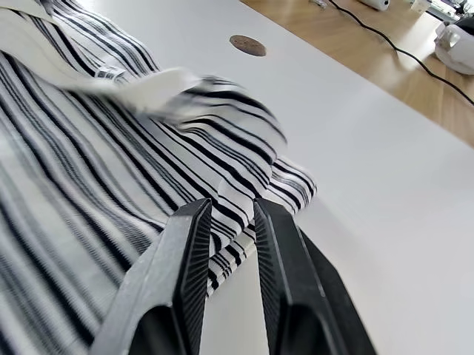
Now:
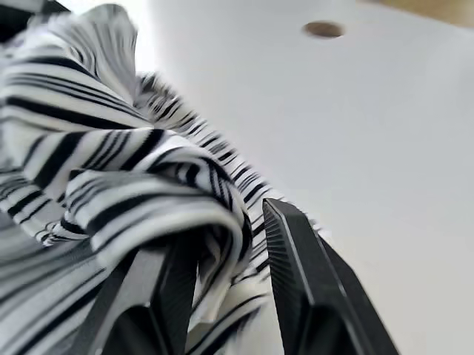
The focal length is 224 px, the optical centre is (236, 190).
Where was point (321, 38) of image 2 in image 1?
[246, 54]
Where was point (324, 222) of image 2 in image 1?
hidden
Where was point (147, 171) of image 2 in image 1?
moved
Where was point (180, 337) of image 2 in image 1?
on the gripper
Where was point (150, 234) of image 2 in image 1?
moved
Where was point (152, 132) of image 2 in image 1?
moved
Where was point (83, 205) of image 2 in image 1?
moved
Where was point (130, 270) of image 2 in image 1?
on the gripper
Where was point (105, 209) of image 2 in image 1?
moved
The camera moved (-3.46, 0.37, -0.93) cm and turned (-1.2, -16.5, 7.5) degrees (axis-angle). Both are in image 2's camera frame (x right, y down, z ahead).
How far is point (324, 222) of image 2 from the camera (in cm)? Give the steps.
Match in image 1: hidden, so can't triangulate
Depth by eye ≈ 14.3 cm
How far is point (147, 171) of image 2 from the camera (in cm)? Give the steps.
Match in image 1: it moved, so can't triangulate
Depth by eye ≈ 7.2 cm
